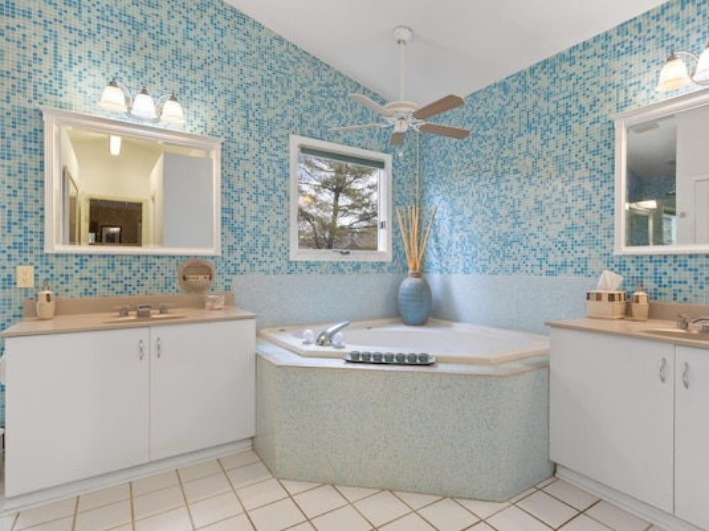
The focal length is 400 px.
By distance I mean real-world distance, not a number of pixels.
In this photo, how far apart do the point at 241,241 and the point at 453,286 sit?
5.67ft

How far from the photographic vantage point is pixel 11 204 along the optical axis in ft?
7.20

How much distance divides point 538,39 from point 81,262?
10.0 feet

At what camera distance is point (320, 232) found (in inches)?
130

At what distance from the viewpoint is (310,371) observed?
2018 mm

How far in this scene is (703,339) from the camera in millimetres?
1504

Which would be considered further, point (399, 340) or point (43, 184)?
point (399, 340)

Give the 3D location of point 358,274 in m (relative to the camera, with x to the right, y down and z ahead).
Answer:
(0.04, 0.08, 3.37)

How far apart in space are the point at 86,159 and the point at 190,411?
61.1 inches

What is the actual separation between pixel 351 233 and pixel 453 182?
3.19 feet

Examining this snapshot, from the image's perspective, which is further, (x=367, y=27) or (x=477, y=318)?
(x=477, y=318)

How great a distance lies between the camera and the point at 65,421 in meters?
1.90

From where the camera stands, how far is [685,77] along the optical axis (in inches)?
74.1

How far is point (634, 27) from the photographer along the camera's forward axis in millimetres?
2146

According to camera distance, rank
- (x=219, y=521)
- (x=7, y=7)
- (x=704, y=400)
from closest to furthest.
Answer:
(x=704, y=400) → (x=219, y=521) → (x=7, y=7)

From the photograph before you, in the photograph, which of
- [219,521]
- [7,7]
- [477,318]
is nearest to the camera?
[219,521]

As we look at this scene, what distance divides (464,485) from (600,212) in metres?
1.71

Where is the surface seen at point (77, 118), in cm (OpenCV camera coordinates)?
(-155, -83, 231)

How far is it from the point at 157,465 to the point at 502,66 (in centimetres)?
328

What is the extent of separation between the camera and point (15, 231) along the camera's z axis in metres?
2.20

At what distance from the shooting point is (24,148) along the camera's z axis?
7.28 ft

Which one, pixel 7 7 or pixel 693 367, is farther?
pixel 7 7

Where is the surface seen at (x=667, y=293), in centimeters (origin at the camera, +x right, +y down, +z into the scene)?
(167, 15, 204)
